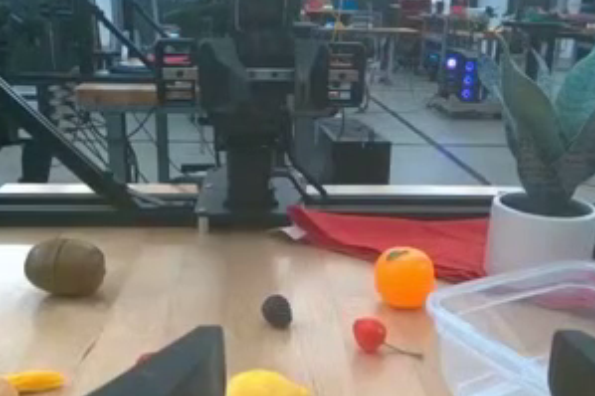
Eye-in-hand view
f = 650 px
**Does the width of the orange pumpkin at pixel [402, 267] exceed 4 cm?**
Yep

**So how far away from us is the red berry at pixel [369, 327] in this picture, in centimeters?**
48.8 cm

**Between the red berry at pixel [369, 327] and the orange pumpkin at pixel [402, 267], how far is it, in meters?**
0.084 m

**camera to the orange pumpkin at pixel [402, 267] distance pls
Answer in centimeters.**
55.1 cm

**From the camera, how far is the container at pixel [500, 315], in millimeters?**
456 mm

